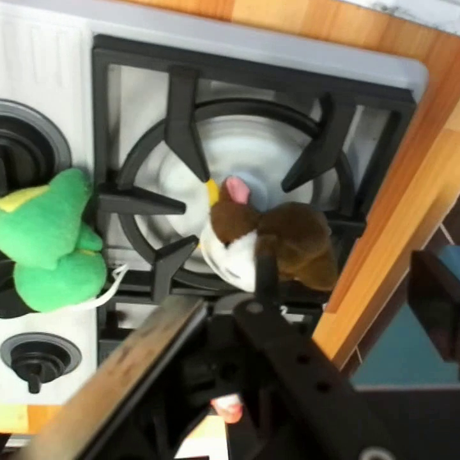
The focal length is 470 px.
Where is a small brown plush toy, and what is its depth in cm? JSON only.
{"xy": [285, 232], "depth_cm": 19.2}
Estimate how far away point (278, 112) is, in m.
0.20
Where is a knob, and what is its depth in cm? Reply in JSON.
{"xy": [7, 149], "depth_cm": 19.7}
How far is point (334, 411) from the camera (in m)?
0.08
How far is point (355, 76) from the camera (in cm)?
20.4
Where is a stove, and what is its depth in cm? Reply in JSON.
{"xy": [163, 99], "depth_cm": 20.1}
